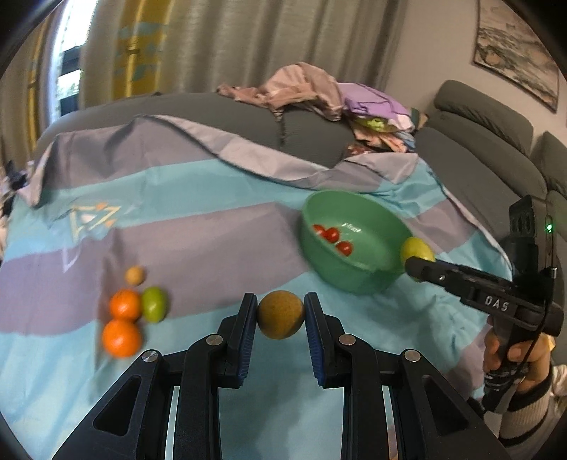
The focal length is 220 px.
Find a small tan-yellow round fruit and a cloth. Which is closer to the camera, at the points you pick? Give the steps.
Small tan-yellow round fruit: at (280, 317), depth ≈ 10.6 cm
Cloth: at (300, 82), depth ≈ 53.4 cm
Depths: 10.6 < 53.4
Closer: small tan-yellow round fruit
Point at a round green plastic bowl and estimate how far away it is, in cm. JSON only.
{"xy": [376, 234], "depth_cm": 40.8}
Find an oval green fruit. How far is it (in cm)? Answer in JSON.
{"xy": [154, 299], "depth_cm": 21.5}
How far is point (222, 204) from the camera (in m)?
0.42
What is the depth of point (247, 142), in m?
0.52
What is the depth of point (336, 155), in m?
0.66
